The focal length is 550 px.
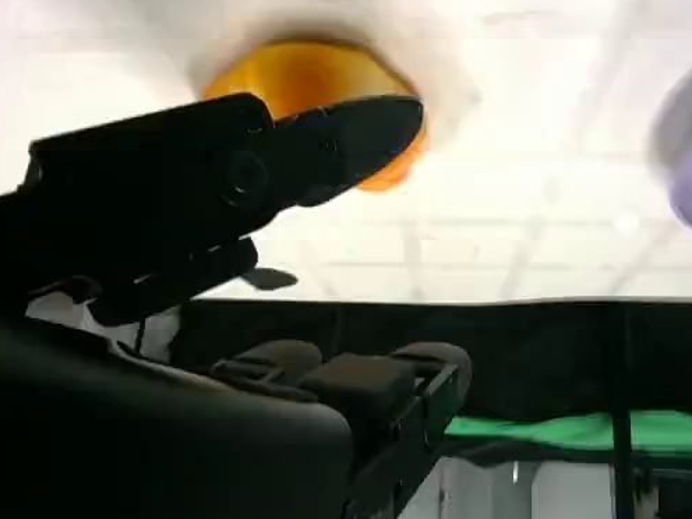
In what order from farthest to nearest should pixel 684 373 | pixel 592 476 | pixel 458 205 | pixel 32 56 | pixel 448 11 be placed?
1. pixel 592 476
2. pixel 684 373
3. pixel 458 205
4. pixel 32 56
5. pixel 448 11

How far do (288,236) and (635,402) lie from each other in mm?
622

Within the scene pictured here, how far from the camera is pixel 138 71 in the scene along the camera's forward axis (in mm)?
252

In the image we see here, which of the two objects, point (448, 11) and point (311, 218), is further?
point (311, 218)

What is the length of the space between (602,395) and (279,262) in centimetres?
57.3

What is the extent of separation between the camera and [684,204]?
12.27 inches

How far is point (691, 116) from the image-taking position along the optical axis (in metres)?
0.257

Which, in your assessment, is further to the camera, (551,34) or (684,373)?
(684,373)

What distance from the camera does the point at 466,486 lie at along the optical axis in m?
1.657

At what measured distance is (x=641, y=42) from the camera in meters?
0.213

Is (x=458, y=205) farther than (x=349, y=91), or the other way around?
(x=458, y=205)

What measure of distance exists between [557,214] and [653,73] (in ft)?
0.462

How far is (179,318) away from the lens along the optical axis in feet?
3.078

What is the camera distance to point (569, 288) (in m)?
0.497

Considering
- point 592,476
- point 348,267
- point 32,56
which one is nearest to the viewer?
point 32,56

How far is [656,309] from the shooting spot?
0.806 m

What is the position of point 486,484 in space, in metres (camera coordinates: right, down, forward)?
(0.436, 0.702, 1.648)

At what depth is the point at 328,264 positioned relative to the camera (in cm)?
48.2

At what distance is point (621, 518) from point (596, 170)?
63.1cm

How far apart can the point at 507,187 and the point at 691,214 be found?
10.9cm

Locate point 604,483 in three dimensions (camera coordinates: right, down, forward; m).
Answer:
(0.778, 0.675, 1.577)

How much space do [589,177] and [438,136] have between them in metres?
0.099

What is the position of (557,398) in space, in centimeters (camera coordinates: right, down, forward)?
(31.8, 21.0, 80.3)
